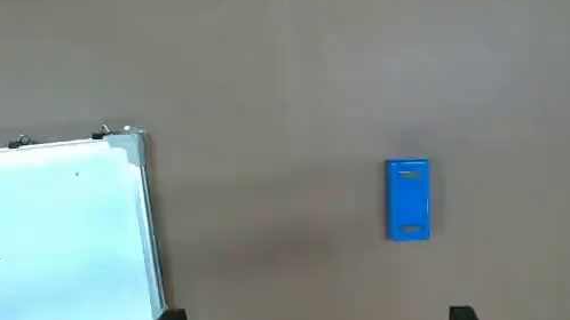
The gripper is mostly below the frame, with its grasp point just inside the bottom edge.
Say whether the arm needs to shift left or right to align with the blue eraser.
right

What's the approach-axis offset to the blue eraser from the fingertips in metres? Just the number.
0.429

